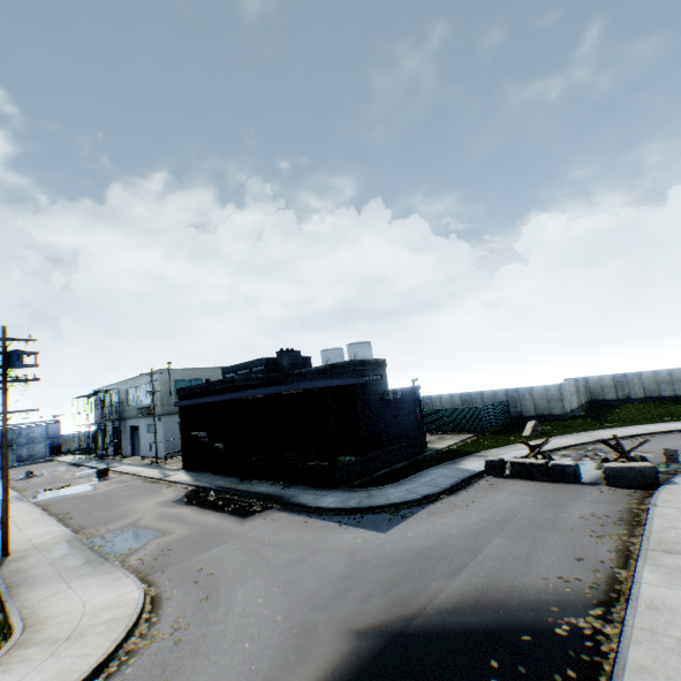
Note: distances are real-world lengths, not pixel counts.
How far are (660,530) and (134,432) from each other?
171 feet

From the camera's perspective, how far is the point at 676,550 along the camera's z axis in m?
9.68

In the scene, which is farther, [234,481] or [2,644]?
[234,481]

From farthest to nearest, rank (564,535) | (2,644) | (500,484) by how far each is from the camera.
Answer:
(500,484) → (564,535) → (2,644)

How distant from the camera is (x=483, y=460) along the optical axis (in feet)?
73.5

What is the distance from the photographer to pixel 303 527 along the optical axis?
15.3 meters

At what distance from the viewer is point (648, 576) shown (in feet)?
28.4

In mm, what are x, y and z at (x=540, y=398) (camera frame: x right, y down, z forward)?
(19219, 5683, 35255)

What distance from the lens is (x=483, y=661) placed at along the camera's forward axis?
6.93 m

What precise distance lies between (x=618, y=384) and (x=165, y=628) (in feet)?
157

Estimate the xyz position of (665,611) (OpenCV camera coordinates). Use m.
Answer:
(6.64, 5.57, 7.43)

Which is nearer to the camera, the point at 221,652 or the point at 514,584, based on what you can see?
the point at 221,652

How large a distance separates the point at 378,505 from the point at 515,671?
9.89m

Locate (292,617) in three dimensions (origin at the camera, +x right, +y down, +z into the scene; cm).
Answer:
(-121, 695, 909)

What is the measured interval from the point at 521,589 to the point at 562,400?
30.5 m

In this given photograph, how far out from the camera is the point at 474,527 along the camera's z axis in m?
13.2

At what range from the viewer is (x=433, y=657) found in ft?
23.6

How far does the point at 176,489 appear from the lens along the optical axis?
25620mm

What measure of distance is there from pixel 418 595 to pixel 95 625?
8.43 metres

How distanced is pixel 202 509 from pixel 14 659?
11389mm

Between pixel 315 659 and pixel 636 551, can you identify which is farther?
pixel 636 551

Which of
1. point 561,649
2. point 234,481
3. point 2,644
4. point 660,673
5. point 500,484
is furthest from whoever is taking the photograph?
point 234,481

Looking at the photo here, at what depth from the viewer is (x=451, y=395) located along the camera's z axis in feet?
136
